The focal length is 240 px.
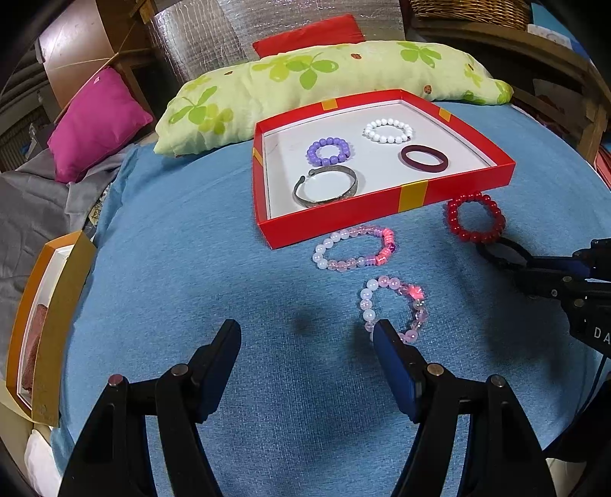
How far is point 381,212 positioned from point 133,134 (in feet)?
2.493

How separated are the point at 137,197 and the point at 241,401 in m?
0.471

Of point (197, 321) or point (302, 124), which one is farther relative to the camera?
point (302, 124)

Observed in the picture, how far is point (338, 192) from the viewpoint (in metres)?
0.213

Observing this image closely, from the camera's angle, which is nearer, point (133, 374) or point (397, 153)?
point (133, 374)

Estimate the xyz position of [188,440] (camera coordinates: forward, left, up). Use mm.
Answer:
(42, 31, -46)

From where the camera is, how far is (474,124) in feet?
0.852

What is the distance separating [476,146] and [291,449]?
345mm

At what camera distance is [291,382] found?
131mm

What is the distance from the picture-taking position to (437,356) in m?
0.117

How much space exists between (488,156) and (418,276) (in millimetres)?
193

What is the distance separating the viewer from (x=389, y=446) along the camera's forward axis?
0.096 meters

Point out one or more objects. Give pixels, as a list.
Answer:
- orange box (57, 317)

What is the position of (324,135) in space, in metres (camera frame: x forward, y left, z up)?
(0.291, -0.027, 0.175)

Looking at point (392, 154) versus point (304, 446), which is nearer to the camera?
point (304, 446)

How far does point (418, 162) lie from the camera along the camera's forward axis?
21.3 centimetres

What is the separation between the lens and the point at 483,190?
173 millimetres

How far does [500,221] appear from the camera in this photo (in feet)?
0.479
